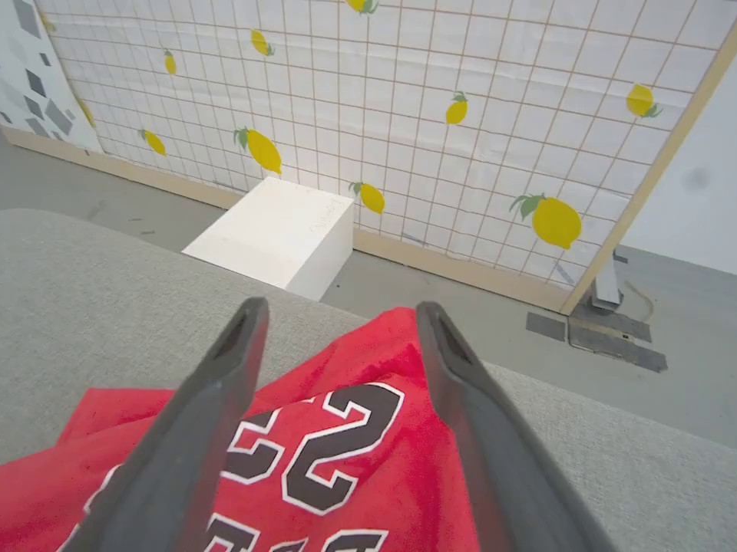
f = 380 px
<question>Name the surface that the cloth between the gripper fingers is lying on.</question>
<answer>A grey, fabric-like surface</answer>
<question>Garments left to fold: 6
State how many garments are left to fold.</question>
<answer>6 garments</answer>
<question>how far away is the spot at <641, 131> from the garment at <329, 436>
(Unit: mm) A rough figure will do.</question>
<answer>About 593 millimetres.</answer>
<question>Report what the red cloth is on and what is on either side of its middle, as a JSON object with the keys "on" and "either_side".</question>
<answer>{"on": "grey surface", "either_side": "gripper fingers"}</answer>
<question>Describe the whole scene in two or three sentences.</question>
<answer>A red garment with black and white lettering lies on a grey surface, with two dark gripper fingers reaching over it. Behind it, a white box sits on a grey floor in front of a white panel printed with a grid and yellow lemons. The panel has a pale wood-coloured frame, with dark flat pieces at the foot of its right side.</answer>
